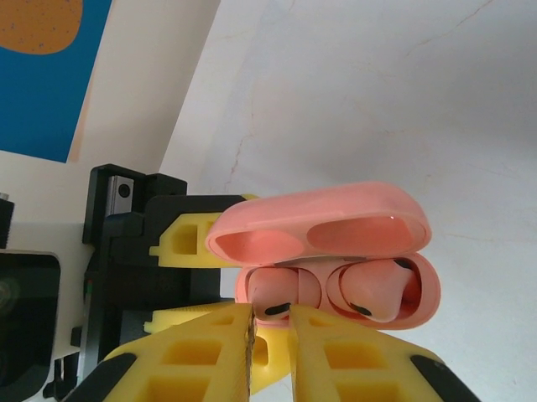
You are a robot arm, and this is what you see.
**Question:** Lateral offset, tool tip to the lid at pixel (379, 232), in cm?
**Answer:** It's 2.7cm to the right.

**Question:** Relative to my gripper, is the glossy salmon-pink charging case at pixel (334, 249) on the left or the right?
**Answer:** Going by the photo, right.

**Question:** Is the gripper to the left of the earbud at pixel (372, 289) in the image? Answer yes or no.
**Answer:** yes

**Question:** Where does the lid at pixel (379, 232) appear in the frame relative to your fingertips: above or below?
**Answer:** In the frame, the lid at pixel (379, 232) is above the fingertips.

